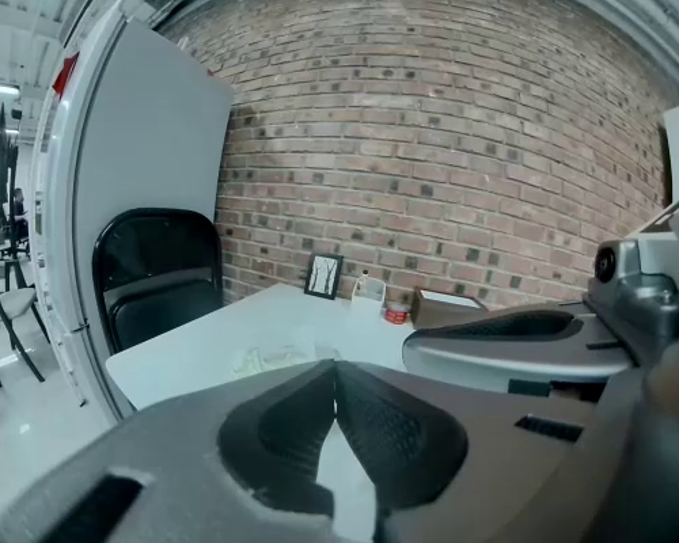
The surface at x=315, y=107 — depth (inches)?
24 inches.
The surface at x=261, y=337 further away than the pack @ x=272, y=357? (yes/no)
Yes.
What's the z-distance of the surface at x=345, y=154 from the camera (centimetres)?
62 centimetres.
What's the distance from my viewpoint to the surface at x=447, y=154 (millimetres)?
549 millimetres.
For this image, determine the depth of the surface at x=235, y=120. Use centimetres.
69 centimetres.
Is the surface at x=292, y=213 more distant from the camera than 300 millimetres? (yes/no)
Yes.
